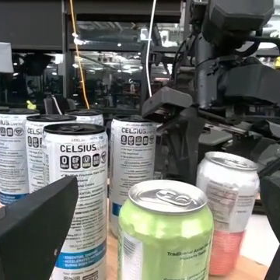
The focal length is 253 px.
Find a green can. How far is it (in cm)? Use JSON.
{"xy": [165, 232], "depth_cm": 14.9}
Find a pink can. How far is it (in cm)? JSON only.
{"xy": [228, 204], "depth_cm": 24.1}
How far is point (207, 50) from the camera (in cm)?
31.0
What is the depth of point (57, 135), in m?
0.203
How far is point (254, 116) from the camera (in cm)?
29.7
